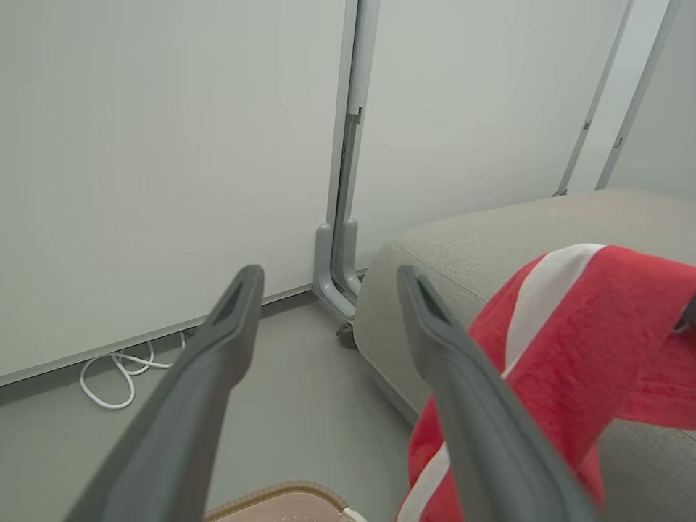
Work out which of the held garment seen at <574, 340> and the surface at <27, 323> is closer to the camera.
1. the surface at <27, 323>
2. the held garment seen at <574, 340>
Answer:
2. the held garment seen at <574, 340>
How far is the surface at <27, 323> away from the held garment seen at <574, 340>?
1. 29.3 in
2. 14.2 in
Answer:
1. 29.3 in
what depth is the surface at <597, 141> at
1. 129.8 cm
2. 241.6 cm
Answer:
1. 129.8 cm
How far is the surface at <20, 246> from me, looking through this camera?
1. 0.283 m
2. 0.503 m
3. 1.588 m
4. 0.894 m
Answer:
2. 0.503 m
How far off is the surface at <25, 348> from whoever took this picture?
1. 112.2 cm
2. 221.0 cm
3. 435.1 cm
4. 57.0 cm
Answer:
4. 57.0 cm
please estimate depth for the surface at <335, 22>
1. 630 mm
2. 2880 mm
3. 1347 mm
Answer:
1. 630 mm
